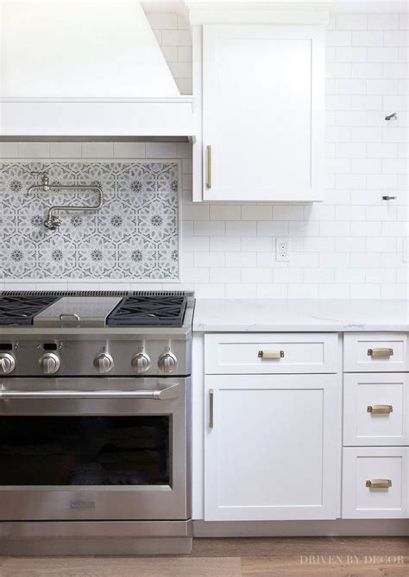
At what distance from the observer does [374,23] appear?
288cm

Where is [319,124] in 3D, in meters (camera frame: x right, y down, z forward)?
(0.49, -0.70, 2.61)

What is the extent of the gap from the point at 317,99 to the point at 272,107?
0.19m

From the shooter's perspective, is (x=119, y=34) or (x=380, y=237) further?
(x=380, y=237)

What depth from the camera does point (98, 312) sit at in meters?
2.42

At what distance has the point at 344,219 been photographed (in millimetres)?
2980

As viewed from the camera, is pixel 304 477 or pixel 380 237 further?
pixel 380 237

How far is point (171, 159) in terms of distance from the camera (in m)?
2.93

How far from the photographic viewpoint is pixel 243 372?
7.73 ft

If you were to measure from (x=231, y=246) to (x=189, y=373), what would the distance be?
2.94ft

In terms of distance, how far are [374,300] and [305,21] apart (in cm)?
132

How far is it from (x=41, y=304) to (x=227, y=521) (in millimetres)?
1201

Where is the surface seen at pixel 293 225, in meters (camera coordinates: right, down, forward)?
(0.44, -0.31, 2.98)

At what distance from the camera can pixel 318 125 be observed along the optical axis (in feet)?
8.55

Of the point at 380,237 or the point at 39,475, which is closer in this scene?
the point at 39,475

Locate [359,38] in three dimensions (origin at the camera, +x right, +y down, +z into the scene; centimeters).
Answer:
(73, -118, 289)

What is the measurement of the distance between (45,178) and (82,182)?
174 millimetres

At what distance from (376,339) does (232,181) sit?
893mm

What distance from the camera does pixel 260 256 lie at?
9.80 feet

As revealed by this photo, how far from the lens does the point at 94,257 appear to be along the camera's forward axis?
9.72ft

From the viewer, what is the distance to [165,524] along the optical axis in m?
2.32
